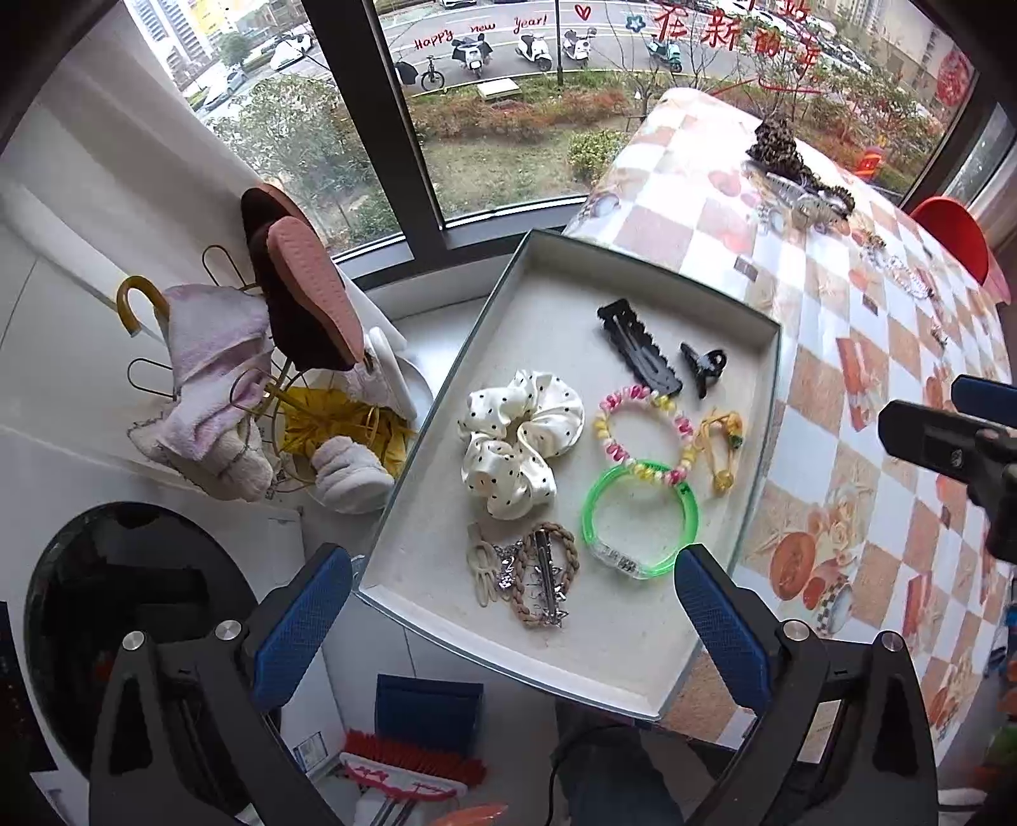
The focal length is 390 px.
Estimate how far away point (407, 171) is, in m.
0.567
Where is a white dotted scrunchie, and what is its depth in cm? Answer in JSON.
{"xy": [506, 469], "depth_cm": 20.7}
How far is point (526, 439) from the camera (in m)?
0.245
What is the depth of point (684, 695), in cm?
21.2
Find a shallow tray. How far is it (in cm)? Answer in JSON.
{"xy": [623, 649], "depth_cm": 22.4}
